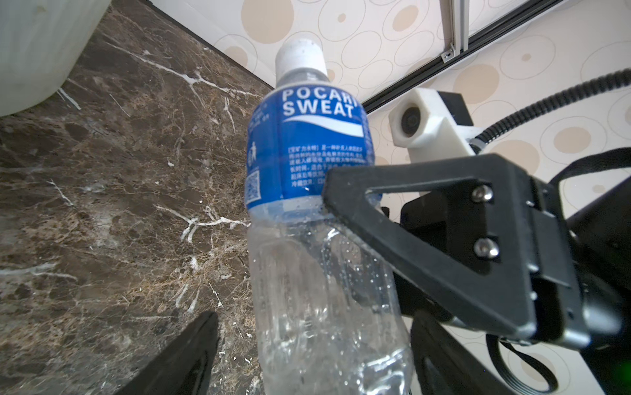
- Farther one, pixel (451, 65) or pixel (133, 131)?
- Pixel (451, 65).
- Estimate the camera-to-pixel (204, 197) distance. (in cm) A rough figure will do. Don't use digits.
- Thirty-one centimetres.
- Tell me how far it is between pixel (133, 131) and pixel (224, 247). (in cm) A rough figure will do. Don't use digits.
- Seventeen centimetres.
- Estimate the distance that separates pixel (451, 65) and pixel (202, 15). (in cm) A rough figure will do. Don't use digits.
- Sixty-five centimetres.
